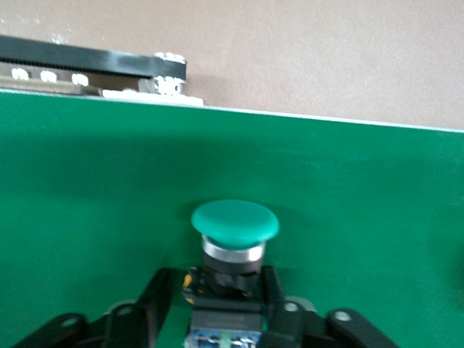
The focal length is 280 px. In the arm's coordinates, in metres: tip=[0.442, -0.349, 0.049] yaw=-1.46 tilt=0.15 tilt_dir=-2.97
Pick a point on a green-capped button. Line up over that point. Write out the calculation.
Green-capped button: pixel (233, 221)
Going straight down, the gripper lands at: (216, 283)
Offset right in the image ~ 0.011 m
Offset up in the image ~ 0.051 m
Image right, in the arm's axes = (cos(yaw), sin(yaw)) = (cos(-1.46), sin(-1.46)) = (0.111, -0.994)
Image up, in the arm's axes = (-sin(yaw), cos(yaw)) = (0.994, 0.111)
Move = offset right * image right + offset up * image up = 0.011 * (0.111, -0.994) + 0.051 * (0.994, 0.111) = (0.052, -0.005) m
Goal = tip + move = (0.442, -0.349) + (0.052, -0.005) = (0.494, -0.354) m
Length of the move = sqrt(0.052**2 + (-0.005)**2) = 0.052 m
Lined up before the move (within 0.02 m)? 0.052 >= 0.02, so no
